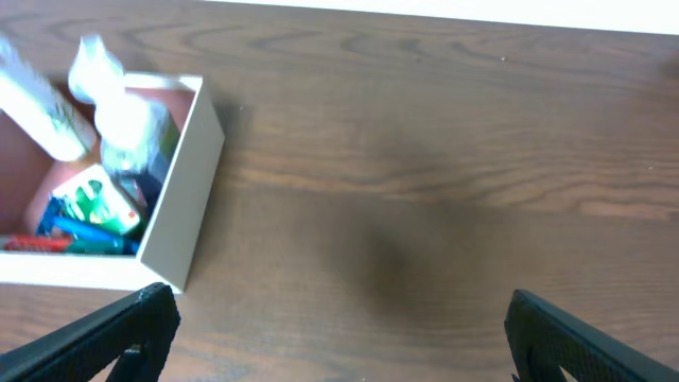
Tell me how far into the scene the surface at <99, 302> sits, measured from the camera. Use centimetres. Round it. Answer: The distance from the camera to the surface at <99, 302> is 32cm.
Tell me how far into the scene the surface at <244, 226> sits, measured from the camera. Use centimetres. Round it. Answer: The distance from the camera to the surface at <244, 226> is 36cm.
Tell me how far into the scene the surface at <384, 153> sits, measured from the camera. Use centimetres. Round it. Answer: The distance from the camera to the surface at <384, 153> is 42cm.
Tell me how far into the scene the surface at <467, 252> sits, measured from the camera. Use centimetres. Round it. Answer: The distance from the camera to the surface at <467, 252> is 35cm.
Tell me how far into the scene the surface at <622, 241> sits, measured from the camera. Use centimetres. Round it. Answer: The distance from the camera to the surface at <622, 241> is 36cm.
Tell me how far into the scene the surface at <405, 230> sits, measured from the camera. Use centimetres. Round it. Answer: The distance from the camera to the surface at <405, 230> is 36cm.
